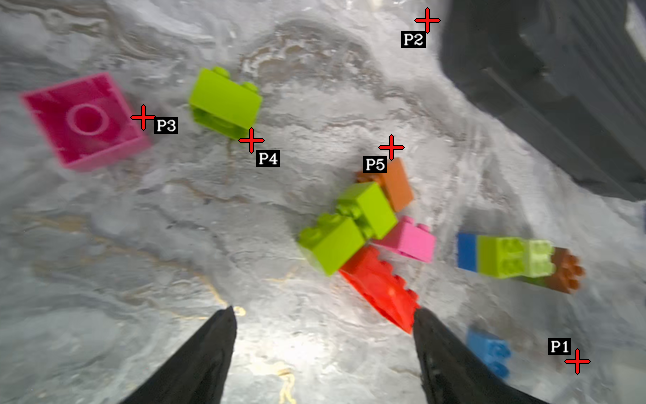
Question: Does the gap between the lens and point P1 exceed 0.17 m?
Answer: Yep.

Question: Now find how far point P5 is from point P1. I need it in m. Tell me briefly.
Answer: That's roughly 0.390 m.

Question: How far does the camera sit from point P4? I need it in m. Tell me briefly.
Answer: Point P4 sits about 0.155 m away.

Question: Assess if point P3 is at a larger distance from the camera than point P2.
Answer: Nope.

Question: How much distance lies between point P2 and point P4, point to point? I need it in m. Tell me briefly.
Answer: 0.207 m

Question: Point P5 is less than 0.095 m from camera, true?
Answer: Nope.

